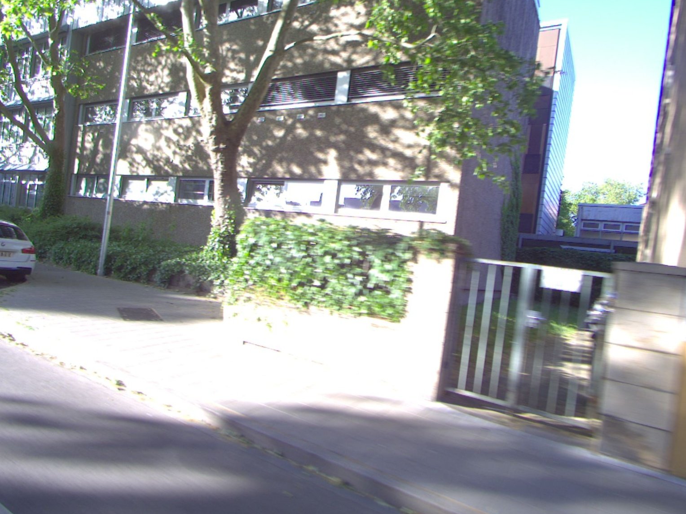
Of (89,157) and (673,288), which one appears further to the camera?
(89,157)

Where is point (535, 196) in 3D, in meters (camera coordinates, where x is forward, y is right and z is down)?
(28.90, 12.46, -3.79)

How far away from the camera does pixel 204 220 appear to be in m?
18.9

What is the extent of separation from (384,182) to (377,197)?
11.0 feet

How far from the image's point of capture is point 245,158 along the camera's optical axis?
17931 millimetres

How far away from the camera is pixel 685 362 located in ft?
11.9

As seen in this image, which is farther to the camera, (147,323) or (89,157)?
(89,157)

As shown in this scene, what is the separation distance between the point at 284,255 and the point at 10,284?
28.6 feet

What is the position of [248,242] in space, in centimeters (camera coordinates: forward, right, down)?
(612, -130, -19)

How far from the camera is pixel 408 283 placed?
4926mm

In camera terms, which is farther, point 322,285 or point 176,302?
point 176,302

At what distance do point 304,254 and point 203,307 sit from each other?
4.40 meters

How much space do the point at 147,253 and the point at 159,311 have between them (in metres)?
5.26

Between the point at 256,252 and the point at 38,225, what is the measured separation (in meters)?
14.0

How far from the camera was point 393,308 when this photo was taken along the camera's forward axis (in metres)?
4.98

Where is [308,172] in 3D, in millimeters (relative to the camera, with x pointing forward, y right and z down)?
(16221, -1255, -2940)

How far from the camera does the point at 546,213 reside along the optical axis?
1174 inches

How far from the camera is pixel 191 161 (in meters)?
19.6

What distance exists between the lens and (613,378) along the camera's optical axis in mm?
3879

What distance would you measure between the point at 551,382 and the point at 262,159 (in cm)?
1372

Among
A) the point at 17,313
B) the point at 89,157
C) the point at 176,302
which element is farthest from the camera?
the point at 89,157

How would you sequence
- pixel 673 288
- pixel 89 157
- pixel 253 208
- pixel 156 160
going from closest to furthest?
pixel 673 288 < pixel 253 208 < pixel 156 160 < pixel 89 157

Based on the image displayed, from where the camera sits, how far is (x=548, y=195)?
29.8 m
